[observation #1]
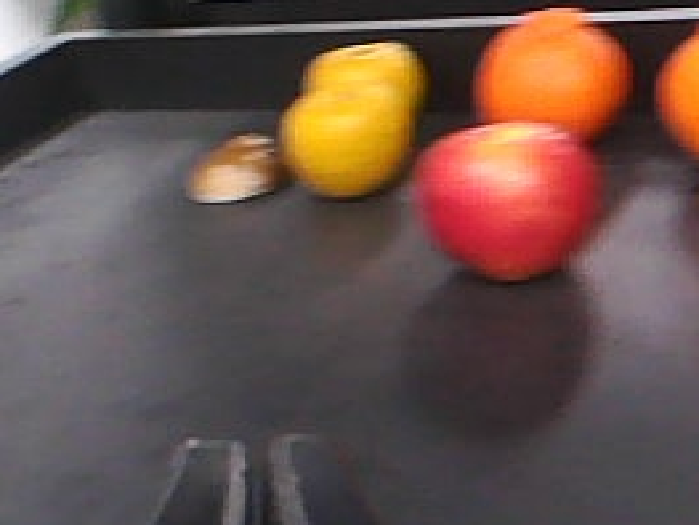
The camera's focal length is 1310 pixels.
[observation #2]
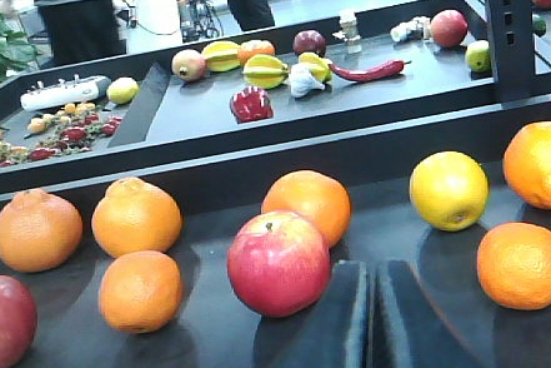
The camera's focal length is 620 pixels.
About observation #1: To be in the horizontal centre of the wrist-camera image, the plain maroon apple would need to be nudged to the left.
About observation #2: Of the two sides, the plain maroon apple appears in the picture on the left.
